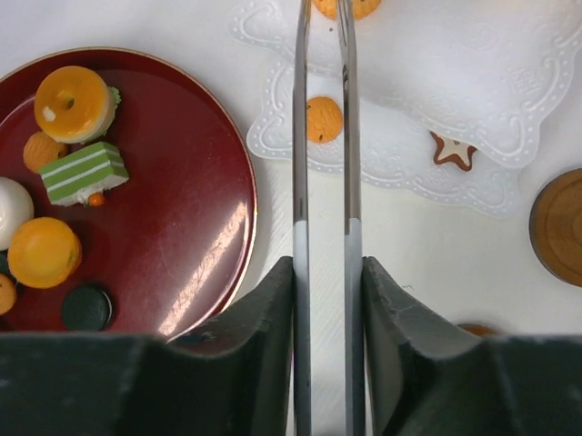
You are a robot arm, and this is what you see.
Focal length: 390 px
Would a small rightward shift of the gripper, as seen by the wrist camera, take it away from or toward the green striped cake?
away from
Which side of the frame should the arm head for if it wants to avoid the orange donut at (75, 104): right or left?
right
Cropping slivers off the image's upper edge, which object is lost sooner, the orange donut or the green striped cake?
the orange donut
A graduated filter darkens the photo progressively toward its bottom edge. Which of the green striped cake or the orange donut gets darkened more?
the green striped cake
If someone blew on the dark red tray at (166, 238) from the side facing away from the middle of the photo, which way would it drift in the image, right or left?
right
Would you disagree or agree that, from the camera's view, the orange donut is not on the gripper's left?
disagree
